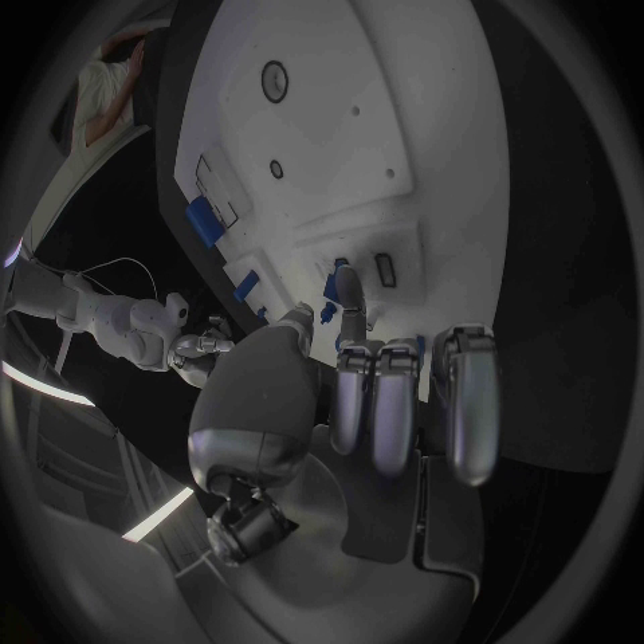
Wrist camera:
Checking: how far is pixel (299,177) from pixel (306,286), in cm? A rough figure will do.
11 cm
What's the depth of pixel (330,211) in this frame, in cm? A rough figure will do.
12 cm
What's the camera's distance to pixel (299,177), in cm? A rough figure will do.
11 cm
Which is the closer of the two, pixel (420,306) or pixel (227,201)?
pixel (420,306)
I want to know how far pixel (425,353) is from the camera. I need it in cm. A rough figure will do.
17 cm
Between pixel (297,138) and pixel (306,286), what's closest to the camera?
pixel (297,138)
